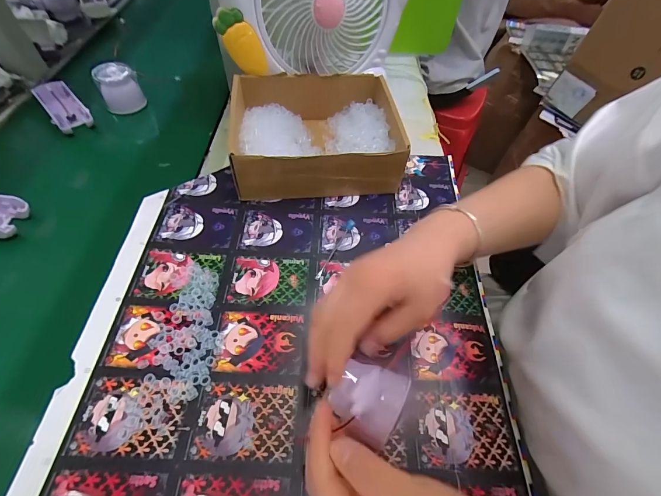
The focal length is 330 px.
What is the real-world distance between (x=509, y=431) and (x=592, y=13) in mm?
1763

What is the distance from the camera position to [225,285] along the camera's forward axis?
34.4 cm

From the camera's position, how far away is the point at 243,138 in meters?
0.42

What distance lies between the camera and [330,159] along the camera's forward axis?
0.37 metres

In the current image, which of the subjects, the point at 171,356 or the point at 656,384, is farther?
the point at 171,356

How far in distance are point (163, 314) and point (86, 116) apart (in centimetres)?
36.3

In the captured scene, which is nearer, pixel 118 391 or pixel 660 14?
pixel 118 391

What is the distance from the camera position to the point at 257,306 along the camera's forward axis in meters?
0.33

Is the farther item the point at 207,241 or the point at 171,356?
the point at 207,241

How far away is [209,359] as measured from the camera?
0.30 m

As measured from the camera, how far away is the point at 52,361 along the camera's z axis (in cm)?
36.6

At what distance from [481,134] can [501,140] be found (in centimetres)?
11.5

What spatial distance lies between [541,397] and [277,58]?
485mm

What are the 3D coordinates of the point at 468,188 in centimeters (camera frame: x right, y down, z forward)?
(65.7, -28.2, 155.4)

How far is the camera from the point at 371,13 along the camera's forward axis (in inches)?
18.35

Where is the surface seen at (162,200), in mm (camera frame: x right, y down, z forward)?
(-201, -57, 394)

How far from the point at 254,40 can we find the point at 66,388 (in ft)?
1.41

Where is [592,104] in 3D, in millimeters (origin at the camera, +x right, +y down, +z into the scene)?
(705, -385, 872)

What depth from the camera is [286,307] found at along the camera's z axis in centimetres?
33.2

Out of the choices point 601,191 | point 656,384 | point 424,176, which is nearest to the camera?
point 656,384

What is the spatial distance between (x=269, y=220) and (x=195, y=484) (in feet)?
0.85

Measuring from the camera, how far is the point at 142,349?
0.991 ft

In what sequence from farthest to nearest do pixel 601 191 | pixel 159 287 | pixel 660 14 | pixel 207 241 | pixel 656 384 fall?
pixel 660 14 → pixel 207 241 → pixel 159 287 → pixel 601 191 → pixel 656 384
